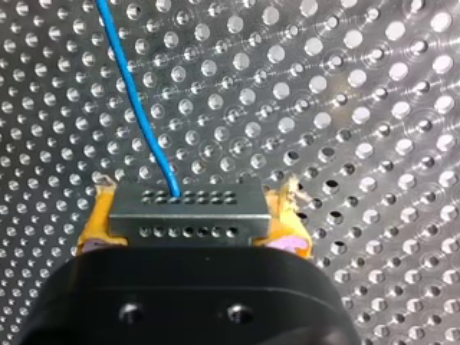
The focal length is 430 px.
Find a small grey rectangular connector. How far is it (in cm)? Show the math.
Position in the image: (219, 216)
Edges: (111, 217), (268, 212)
Apparent size = sqrt((268 - 111)**2 + (217 - 212)**2) = 157 px
Real size ~ 4.2 cm
Distance = focal length * real size / apparent size = 430 * 4.2 / 157 = 11.5 cm
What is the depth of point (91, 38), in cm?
27.7
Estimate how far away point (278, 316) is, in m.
0.073
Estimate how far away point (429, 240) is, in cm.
24.5
